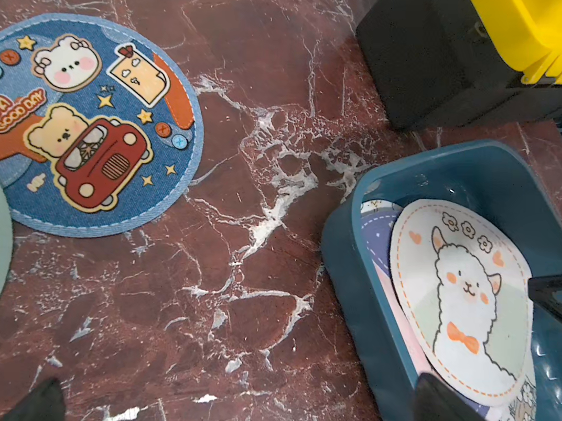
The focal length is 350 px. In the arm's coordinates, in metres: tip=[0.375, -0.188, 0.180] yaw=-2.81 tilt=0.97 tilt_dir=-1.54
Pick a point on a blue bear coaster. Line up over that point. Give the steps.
Blue bear coaster: pixel (72, 121)
Where the gripper would land: (139, 374)
Gap right in the image ≈ -0.069 m
Gap up in the image ≈ 0.164 m
Image right, in the arm's axes = (cos(yaw), sin(yaw)) = (cos(-2.81), sin(-2.81)) = (-0.946, -0.326)
Image up, in the arm's axes = (-sin(yaw), cos(yaw)) = (0.326, -0.946)
Move = gap right * image right + gap up * image up = -0.069 * (-0.946, -0.326) + 0.164 * (0.326, -0.946) = (0.119, -0.133) m
New position = tip + move = (0.375, -0.188) + (0.119, -0.133) = (0.494, -0.321) m
Distance to move = sqrt(0.119^2 + (-0.133)^2) = 0.178 m
Lined up before moving (within 0.02 m)? 0.178 >= 0.02, so no
